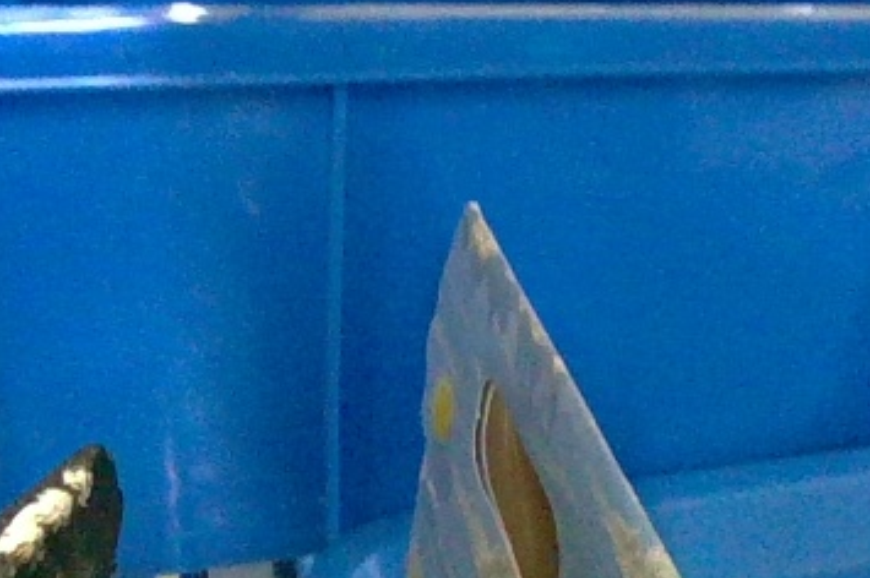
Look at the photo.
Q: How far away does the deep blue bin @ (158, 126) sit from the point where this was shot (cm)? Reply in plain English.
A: Depth: 22.3 cm.
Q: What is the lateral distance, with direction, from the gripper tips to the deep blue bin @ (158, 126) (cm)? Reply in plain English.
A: That's 7.3 cm to the left.
